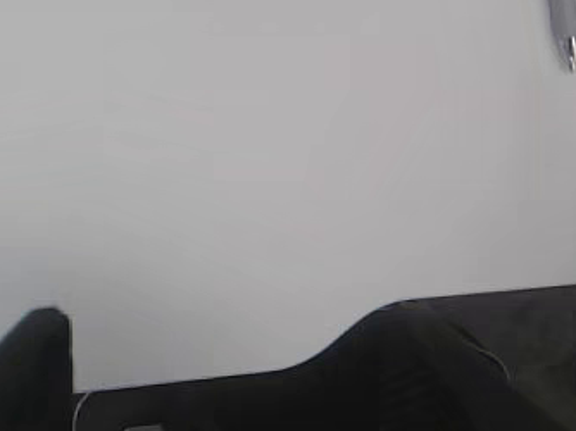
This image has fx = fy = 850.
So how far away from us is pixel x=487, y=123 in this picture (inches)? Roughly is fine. 16 inches
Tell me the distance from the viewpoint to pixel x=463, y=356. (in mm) 106 millimeters
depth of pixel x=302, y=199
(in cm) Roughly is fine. 37 centimeters
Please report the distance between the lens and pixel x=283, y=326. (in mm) 367 millimeters
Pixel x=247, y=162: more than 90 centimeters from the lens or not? No
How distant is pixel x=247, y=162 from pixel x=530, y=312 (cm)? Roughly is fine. 107 centimeters
